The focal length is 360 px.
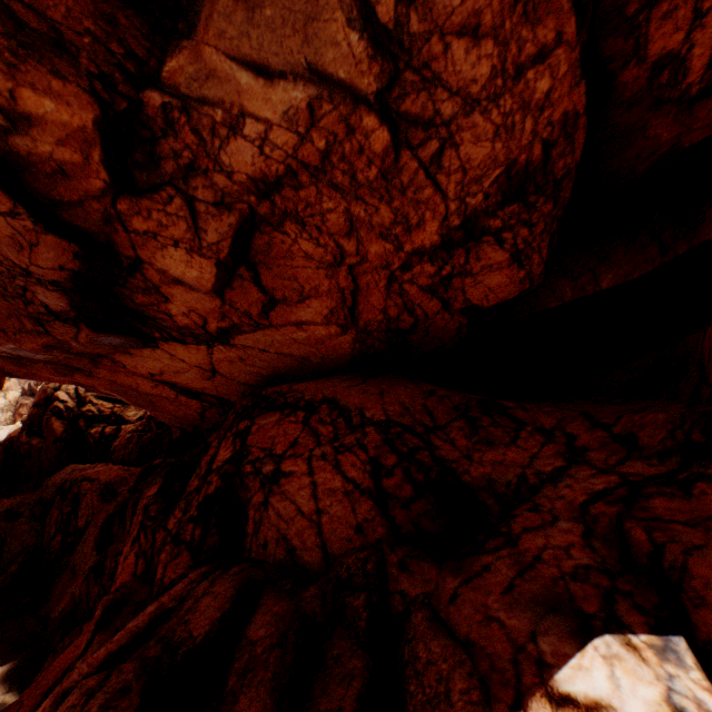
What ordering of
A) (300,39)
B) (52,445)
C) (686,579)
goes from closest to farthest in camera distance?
1. (686,579)
2. (300,39)
3. (52,445)

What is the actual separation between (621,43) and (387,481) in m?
6.88

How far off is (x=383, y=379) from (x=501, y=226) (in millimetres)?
3785

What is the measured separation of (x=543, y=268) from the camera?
22.1 ft

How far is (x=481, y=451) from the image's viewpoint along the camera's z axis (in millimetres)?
5637

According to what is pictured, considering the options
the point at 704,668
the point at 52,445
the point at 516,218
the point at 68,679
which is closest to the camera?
the point at 704,668

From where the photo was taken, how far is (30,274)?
695cm

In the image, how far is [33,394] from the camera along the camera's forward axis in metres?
42.6

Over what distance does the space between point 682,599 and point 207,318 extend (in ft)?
28.4

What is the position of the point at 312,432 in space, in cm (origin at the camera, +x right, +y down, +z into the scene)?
(-79, 137, 642)

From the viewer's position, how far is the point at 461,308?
7516mm

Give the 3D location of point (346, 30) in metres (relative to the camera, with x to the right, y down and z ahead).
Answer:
(-0.12, -4.26, 4.66)

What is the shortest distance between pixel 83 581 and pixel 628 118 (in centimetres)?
2740

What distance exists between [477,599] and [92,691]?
3.81 m

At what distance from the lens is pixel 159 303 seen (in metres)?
7.87

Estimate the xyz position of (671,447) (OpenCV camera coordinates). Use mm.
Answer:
(3931, 1144, 4438)

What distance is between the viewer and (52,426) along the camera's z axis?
33.5m

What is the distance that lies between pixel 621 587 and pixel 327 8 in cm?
759

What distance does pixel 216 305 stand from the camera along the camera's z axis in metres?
7.74

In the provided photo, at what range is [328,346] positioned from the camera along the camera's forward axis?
27.2 feet

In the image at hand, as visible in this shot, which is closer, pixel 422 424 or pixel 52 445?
pixel 422 424

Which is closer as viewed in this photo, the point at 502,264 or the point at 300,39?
the point at 300,39
